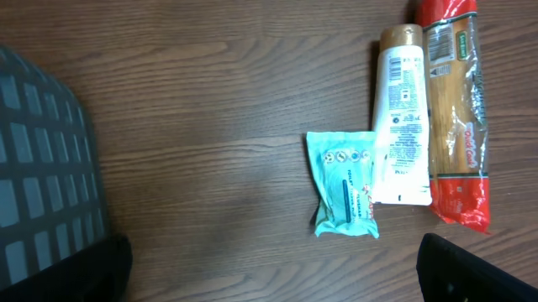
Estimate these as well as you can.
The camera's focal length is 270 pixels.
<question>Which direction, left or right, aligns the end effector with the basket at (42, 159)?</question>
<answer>I'd say left.</answer>
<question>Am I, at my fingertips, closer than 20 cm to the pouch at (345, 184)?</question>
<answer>no</answer>
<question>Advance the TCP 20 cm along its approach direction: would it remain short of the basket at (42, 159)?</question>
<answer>no</answer>
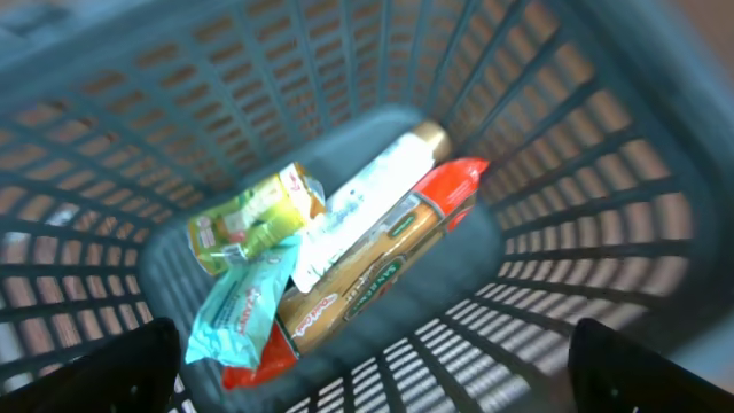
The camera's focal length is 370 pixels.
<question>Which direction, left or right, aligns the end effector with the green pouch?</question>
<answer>I'd say left.</answer>
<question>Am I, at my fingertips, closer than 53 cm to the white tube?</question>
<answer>yes</answer>
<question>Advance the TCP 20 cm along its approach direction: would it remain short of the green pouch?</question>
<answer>yes</answer>
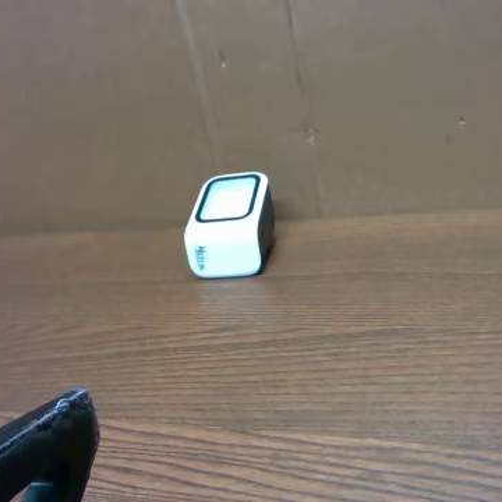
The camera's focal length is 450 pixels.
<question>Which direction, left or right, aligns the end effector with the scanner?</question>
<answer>I'd say left.</answer>
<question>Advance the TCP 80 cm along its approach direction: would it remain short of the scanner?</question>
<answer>no</answer>
